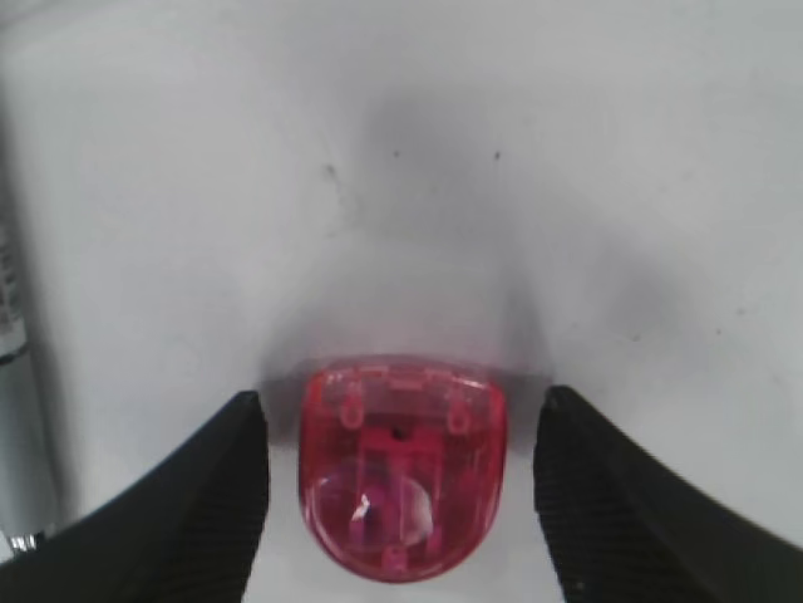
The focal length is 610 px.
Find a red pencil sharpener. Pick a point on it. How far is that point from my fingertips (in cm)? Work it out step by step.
Where the fingertips would meet: pixel (397, 407), depth ≈ 12.1 cm
Red pencil sharpener: pixel (405, 439), depth ≈ 10.9 cm
Forward = object depth - fingertip depth = 10.9 - 12.1 = -1.2 cm
Right of the fingertips ≈ 0.2 cm
Down from the fingertips ≈ 0.3 cm
Distance = √(forward² + right² + down²) = √((-1.2)² + 0.2² + 0.3²) = 1.3 cm
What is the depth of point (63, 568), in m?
0.065
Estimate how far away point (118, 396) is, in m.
0.122
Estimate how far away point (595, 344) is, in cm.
11.8
